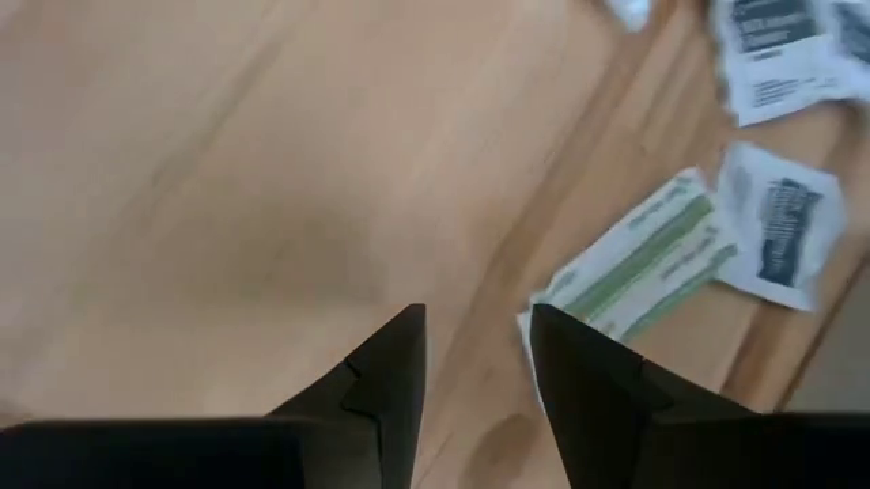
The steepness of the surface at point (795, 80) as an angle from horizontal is 5 degrees.
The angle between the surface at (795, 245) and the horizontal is 1 degree.
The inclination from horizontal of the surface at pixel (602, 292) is 2 degrees.
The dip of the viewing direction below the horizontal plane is 72 degrees.
